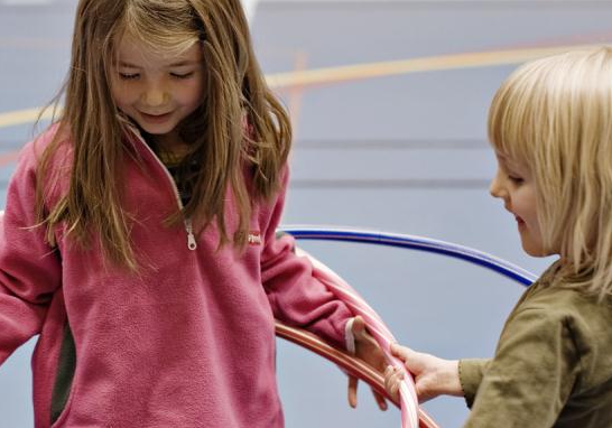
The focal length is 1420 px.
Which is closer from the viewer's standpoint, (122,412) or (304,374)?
(122,412)

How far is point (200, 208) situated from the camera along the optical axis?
227cm

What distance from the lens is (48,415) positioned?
92.4 inches

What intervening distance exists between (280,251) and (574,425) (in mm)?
719

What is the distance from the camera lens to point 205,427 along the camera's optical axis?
231cm

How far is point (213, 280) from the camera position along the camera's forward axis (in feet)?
7.72

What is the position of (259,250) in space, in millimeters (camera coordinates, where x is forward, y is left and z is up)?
(2435, 80, -62)

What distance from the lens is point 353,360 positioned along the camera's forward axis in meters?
2.68

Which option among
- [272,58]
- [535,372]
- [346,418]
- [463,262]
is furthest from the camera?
[272,58]

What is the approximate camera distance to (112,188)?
88.3 inches

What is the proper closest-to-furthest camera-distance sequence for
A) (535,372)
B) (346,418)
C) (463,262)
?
1. (535,372)
2. (346,418)
3. (463,262)

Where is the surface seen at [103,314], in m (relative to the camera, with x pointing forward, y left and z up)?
(2.29, 0.33, -0.16)

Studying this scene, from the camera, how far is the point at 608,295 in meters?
2.01

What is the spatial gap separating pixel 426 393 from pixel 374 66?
4836 mm

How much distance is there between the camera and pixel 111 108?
2222mm

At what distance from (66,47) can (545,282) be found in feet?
19.6

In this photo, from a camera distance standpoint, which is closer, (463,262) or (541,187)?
(541,187)

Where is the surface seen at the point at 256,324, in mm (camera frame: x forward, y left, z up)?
(2389, 84, -186)

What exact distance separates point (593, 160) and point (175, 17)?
651mm

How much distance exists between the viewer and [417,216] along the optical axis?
5384 mm

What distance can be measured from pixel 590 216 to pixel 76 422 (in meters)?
0.90

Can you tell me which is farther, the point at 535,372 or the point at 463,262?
the point at 463,262

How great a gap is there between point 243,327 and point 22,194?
430mm
